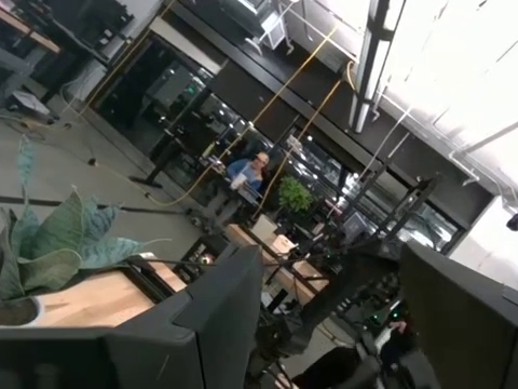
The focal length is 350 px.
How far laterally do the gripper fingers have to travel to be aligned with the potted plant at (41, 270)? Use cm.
27.7 centimeters left
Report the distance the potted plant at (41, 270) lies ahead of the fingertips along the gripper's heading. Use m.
roughly 0.214 meters
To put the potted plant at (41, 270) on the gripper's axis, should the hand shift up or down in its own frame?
down
